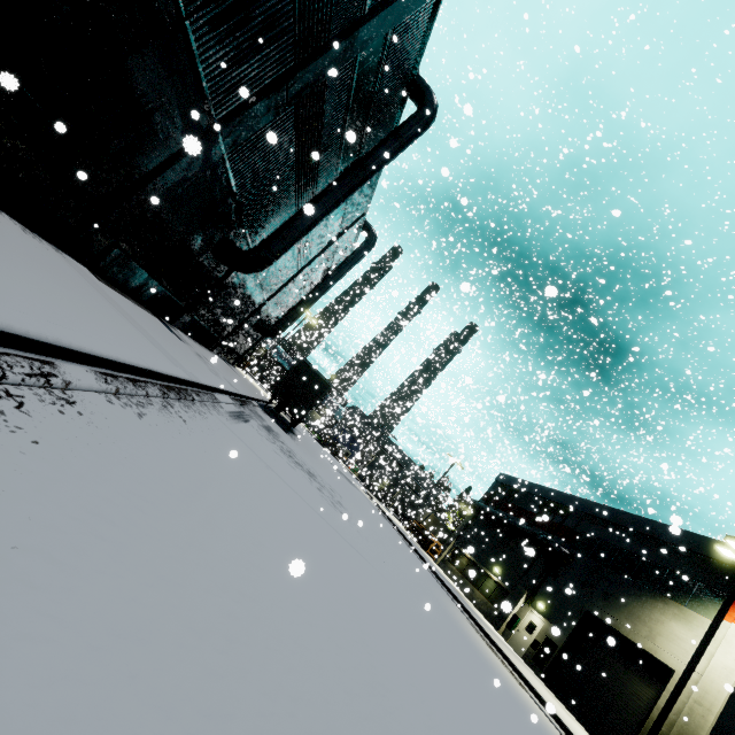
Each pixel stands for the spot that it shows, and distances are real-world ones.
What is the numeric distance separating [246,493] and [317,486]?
26.5ft

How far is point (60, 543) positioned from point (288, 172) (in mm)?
15357

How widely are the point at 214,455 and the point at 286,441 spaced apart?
1233cm

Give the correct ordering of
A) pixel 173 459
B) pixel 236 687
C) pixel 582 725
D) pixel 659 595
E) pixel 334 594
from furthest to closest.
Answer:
pixel 659 595, pixel 582 725, pixel 334 594, pixel 173 459, pixel 236 687

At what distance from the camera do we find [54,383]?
3.45 meters

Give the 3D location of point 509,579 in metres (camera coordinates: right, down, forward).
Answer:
(10.30, 15.39, 26.69)

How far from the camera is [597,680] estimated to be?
59.4 ft

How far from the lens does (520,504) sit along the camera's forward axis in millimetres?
31969

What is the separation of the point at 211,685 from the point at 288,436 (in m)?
19.8

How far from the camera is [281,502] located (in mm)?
7062

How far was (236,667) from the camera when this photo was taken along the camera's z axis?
2.39 metres

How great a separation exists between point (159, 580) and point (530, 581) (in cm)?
2875

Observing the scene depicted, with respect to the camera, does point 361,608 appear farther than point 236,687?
Yes

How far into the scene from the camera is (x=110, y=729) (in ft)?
4.97

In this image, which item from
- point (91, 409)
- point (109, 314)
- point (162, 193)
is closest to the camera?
point (91, 409)

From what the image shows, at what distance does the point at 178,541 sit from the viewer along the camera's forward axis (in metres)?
3.06

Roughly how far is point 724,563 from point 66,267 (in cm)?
2761

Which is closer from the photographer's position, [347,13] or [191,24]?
[191,24]

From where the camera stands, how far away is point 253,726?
2102 mm

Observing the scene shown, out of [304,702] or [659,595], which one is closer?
[304,702]

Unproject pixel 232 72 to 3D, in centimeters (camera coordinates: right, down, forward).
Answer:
(-328, -716, 893)

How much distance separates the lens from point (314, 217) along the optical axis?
1542 cm

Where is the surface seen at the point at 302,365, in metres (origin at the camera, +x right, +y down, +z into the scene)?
(-4.01, -0.11, 22.73)
